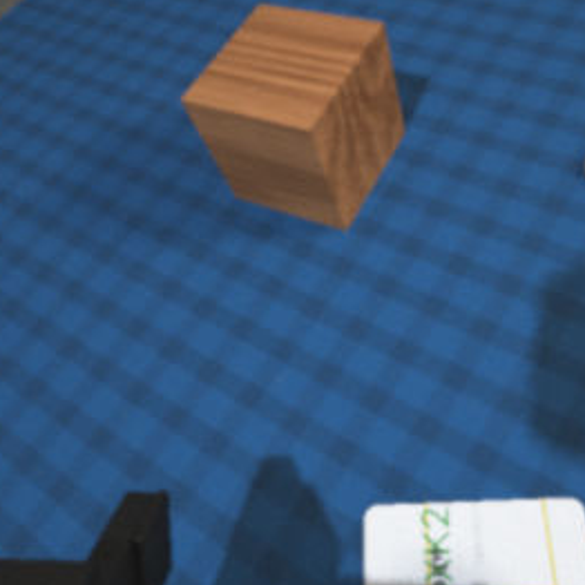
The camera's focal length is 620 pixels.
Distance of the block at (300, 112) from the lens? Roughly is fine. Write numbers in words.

Eighteen centimetres.

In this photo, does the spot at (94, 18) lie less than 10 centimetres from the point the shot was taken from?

No.

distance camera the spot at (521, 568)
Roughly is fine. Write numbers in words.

Fourteen centimetres.

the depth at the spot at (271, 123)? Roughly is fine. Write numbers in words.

Eighteen centimetres.

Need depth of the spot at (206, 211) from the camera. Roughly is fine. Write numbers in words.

Twenty-three centimetres.

